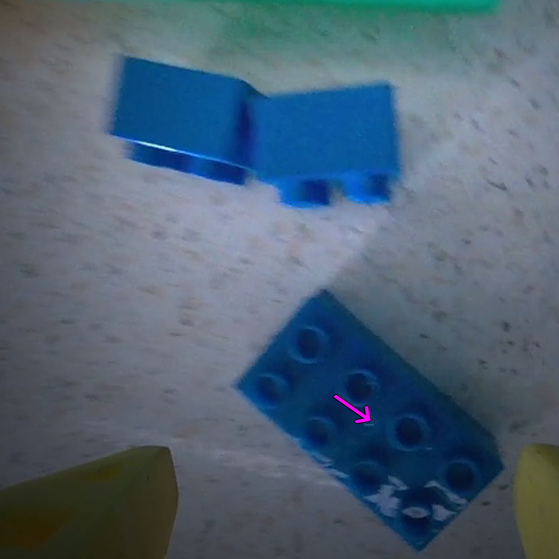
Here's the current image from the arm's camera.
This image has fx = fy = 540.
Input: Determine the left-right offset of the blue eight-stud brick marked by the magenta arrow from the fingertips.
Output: 0.7 centimeters right
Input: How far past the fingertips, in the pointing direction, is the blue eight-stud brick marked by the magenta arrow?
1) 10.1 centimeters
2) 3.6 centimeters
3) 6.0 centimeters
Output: 2
